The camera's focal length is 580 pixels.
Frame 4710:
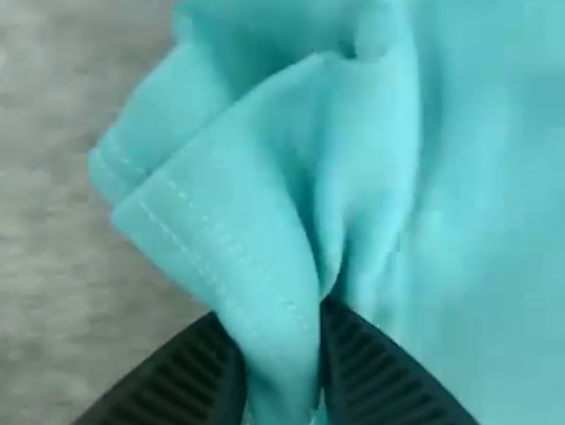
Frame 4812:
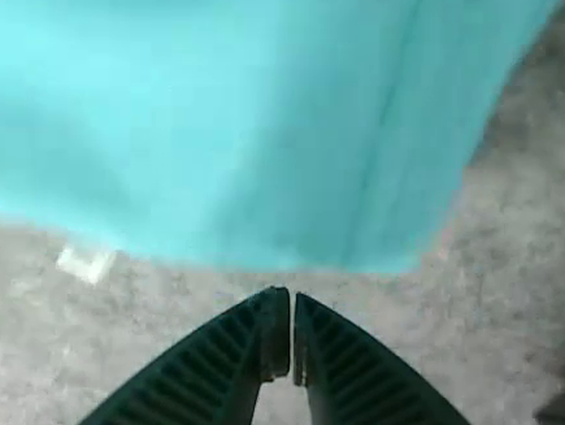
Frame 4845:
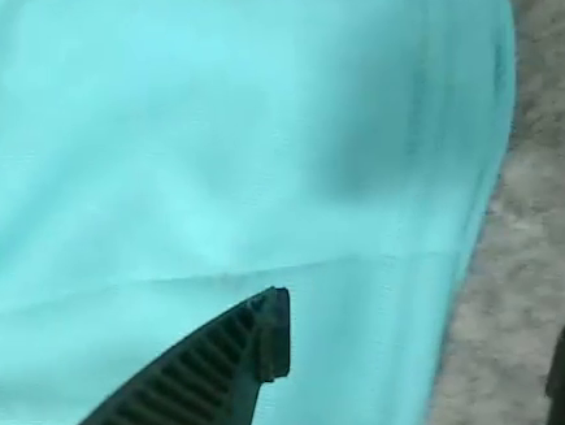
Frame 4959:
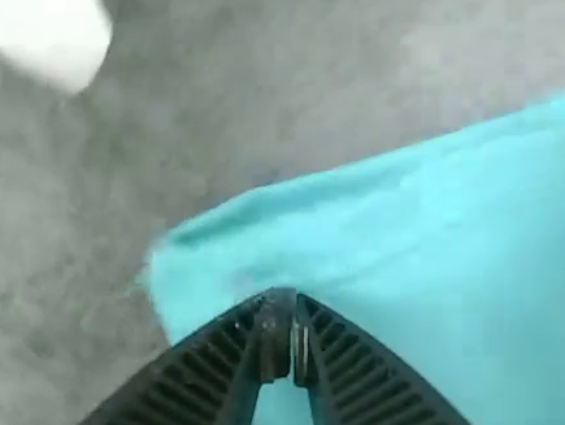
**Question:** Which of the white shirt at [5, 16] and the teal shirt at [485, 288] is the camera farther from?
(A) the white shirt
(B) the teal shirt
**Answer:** B

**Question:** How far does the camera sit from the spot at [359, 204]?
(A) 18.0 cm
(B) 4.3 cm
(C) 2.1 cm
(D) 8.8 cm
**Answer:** A

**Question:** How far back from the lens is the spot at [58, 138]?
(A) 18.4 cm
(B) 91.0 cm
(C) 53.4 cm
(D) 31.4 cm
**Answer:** A

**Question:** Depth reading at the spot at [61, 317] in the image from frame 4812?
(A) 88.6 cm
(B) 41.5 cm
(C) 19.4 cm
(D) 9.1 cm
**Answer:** C

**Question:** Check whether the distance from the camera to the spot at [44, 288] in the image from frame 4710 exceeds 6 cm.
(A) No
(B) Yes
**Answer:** B

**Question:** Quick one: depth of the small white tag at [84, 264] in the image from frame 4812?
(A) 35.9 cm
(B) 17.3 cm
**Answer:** B

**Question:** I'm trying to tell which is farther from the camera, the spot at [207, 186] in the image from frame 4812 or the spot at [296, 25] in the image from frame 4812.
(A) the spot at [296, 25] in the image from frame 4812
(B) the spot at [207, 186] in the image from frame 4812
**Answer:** B

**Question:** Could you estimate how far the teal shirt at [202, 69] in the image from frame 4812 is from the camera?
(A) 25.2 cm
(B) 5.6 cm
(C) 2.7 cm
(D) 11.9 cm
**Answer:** D

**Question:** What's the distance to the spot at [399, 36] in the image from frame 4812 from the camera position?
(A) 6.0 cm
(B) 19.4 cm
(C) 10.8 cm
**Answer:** C

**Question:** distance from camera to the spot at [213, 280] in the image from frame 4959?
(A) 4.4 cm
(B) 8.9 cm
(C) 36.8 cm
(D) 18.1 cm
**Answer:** D

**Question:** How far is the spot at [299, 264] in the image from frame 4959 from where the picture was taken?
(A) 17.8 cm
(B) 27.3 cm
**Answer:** A

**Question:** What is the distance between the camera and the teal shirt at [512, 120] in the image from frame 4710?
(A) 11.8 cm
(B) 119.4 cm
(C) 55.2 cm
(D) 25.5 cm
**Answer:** A

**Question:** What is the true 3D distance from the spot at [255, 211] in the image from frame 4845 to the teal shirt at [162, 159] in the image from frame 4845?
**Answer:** 2.9 cm.

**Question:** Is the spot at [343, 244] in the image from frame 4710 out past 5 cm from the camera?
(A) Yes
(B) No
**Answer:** A

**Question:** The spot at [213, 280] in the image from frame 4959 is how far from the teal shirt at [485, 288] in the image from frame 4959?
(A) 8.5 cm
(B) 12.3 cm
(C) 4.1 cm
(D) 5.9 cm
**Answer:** A

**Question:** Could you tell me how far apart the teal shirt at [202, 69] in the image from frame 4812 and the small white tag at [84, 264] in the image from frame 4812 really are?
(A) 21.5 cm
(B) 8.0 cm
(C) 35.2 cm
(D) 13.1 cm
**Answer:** B

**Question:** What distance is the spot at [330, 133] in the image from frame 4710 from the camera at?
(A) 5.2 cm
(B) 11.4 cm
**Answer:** B

